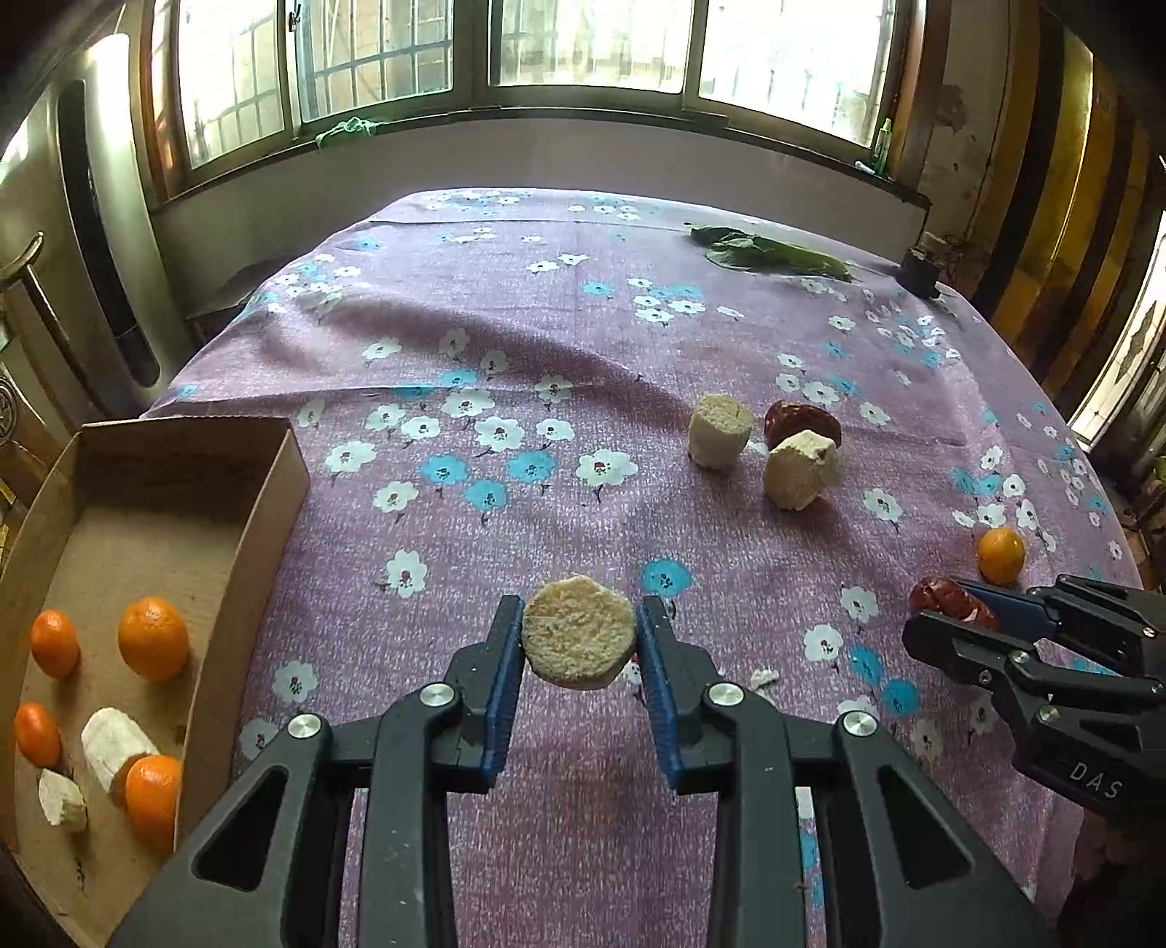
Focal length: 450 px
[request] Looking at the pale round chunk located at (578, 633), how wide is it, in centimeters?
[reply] 2.8 centimeters
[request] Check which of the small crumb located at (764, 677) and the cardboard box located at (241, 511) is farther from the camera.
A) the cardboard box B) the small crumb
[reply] A
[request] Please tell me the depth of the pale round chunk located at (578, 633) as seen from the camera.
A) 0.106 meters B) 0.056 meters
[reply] A
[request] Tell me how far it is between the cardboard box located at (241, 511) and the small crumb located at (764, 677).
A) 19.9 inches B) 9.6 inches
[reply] B
